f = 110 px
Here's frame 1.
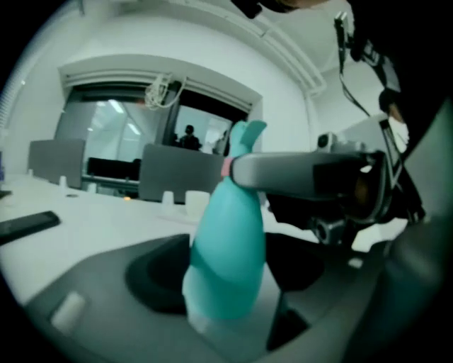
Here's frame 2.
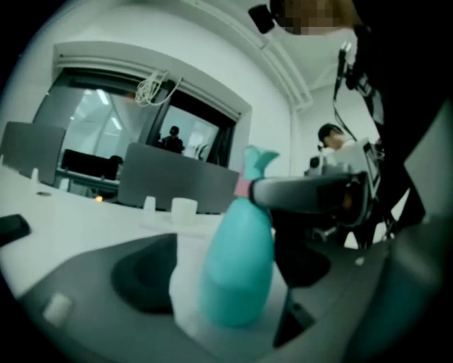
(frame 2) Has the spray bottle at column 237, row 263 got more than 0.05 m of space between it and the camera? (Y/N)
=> Y.
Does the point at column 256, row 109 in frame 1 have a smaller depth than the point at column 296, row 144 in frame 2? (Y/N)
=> Y.
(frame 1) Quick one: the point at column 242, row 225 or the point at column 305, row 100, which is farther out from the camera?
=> The point at column 305, row 100.
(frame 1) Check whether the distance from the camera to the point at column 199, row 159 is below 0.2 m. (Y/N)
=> N.
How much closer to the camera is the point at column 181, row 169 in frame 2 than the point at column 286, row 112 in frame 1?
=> 0.62 m.
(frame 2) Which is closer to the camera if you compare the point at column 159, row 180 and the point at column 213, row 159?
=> The point at column 159, row 180.
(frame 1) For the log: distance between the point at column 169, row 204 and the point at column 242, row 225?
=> 0.43 m.
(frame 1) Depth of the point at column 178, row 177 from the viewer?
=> 0.43 m.
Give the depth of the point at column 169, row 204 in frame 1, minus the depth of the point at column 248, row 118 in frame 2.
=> -0.54 m.
